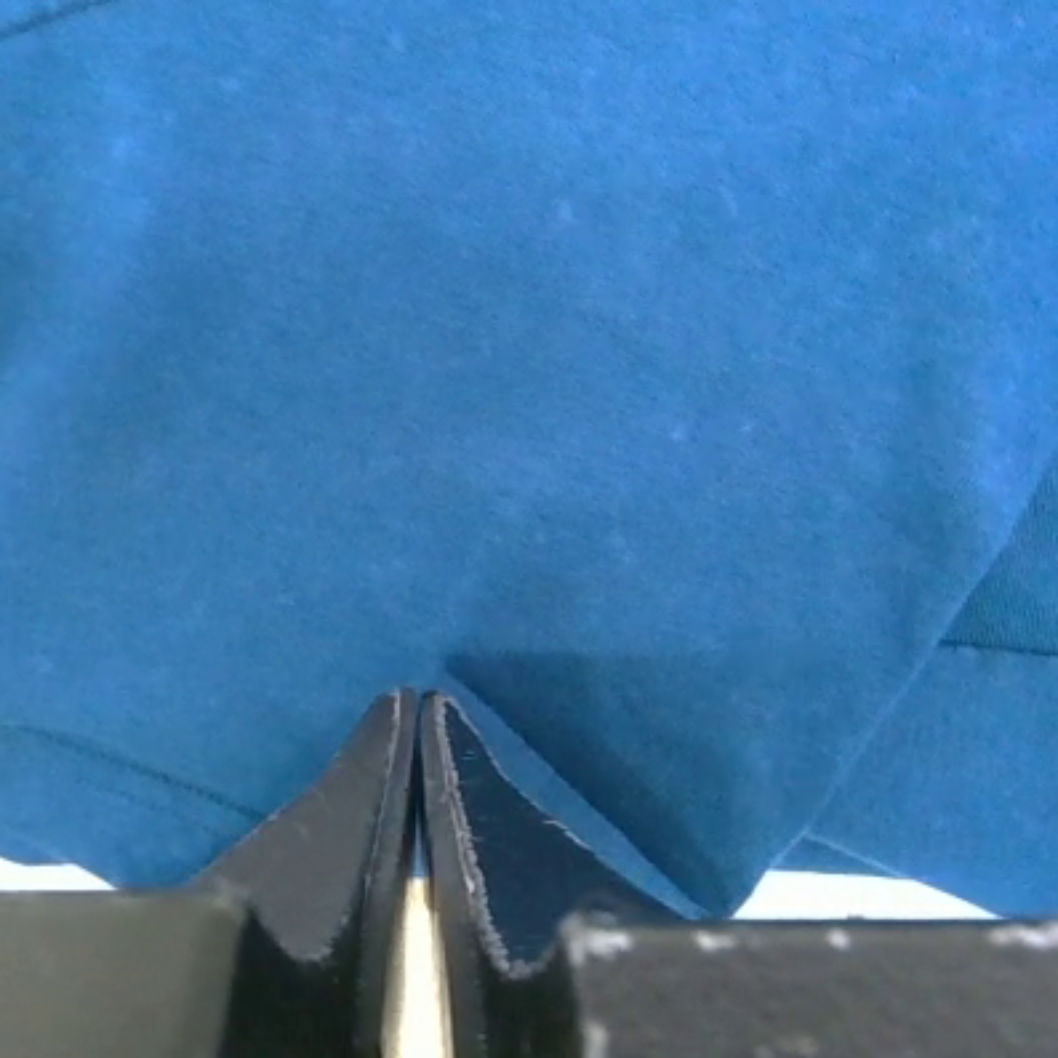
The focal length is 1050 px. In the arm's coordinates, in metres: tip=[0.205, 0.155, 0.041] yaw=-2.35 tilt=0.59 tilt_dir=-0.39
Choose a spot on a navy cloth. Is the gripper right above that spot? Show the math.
Navy cloth: at (702, 358)
Going straight down, the gripper lands at: (442, 673)
Offset right in the image ≈ 0.035 m
Offset up in the image ≈ 0.050 m
Image right, in the arm's axes = (cos(yaw), sin(yaw)) = (cos(-2.35), sin(-2.35)) = (-0.703, -0.711)
Image up, in the arm's axes = (-sin(yaw), cos(yaw)) = (0.711, -0.703)
Move = offset right × image right + offset up × image up = 0.035 × (-0.703, -0.711) + 0.050 × (0.711, -0.703) = (0.011, -0.060) m
Goal = tip + move = (0.205, 0.155) + (0.011, -0.060) = (0.216, 0.095) m
Distance to move = √(0.011² + (-0.060)²) = 0.061 m
Lined up (within 0.02 m)? 0.061 ≥ 0.02, so no
